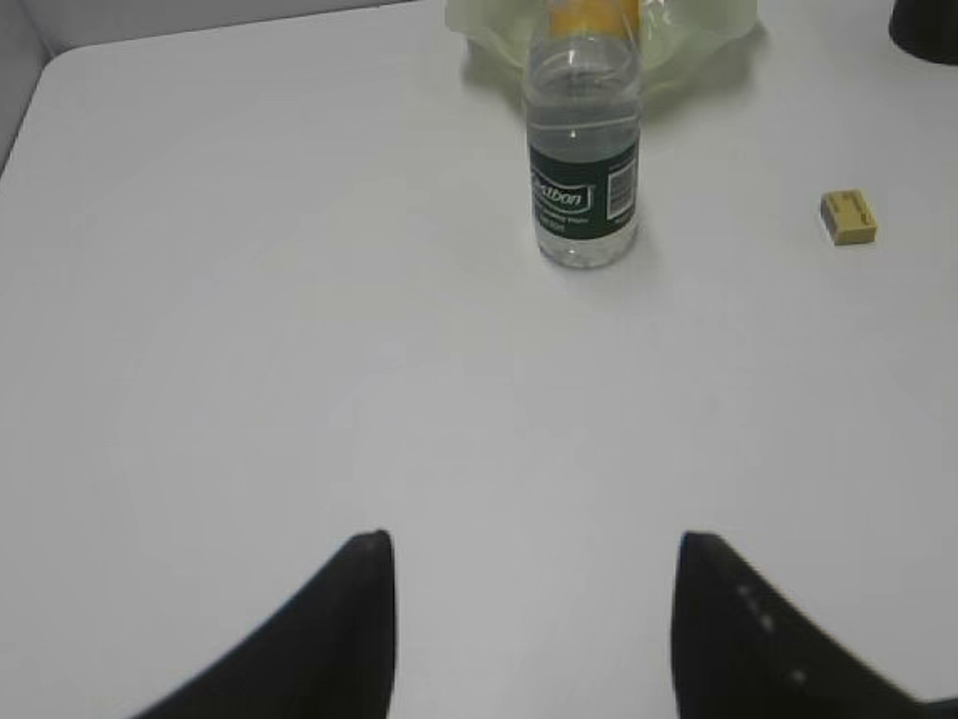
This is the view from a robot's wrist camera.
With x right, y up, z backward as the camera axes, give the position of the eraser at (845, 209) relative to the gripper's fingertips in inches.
(7.2, 5.0, -13.6)
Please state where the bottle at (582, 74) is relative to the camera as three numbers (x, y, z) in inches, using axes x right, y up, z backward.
(1.3, 5.4, -14.9)
